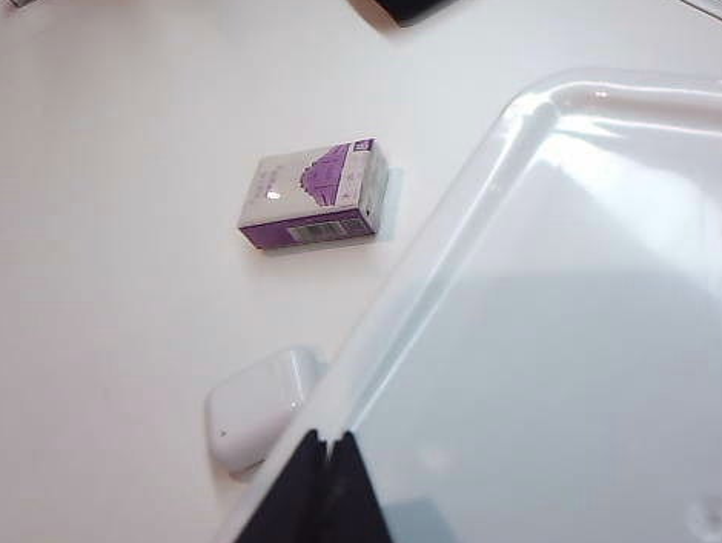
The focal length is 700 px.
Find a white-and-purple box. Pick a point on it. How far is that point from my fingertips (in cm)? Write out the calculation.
Where the fingertips would meet: pixel (331, 460), depth ≈ 9.6 cm
White-and-purple box: pixel (321, 194), depth ≈ 37.7 cm
Ahead = object depth - fingertip depth = 37.7 - 9.6 = 28.1 cm
Right of the fingertips ≈ -3.2 cm
Down from the fingertips ≈ -3.4 cm
Distance = √(ahead² + right² + down²) = √(28.1² + (-3.2)² + (-3.4)²) = 28.5 cm
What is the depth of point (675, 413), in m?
0.251
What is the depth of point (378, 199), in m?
0.390
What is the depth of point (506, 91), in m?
0.427
